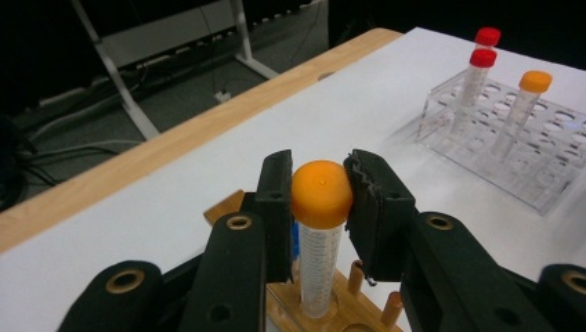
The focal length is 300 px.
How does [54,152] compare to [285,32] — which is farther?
[285,32]

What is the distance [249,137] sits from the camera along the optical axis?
16.48 inches

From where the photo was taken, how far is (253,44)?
209.6 centimetres

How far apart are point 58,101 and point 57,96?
5.1 centimetres

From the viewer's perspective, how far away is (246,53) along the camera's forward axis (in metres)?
1.810

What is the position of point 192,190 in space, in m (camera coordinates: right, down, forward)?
(-0.119, 0.028, 0.357)

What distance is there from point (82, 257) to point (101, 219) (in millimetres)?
47

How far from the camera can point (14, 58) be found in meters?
1.577

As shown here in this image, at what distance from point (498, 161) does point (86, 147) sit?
166.4cm

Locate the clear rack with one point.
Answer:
(503, 145)

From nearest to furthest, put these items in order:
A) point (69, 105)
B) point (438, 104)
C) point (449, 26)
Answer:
point (438, 104) → point (449, 26) → point (69, 105)

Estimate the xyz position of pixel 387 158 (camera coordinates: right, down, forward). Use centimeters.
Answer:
(11.6, -1.0, 36.8)

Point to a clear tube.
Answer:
[318,234]

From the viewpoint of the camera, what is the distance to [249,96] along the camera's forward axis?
530mm

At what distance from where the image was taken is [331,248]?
0.099 metres

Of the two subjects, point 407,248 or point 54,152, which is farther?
point 54,152

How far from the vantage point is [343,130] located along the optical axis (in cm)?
41.4

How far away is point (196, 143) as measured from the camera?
44.9 centimetres

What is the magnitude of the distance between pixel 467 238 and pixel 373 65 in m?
0.522
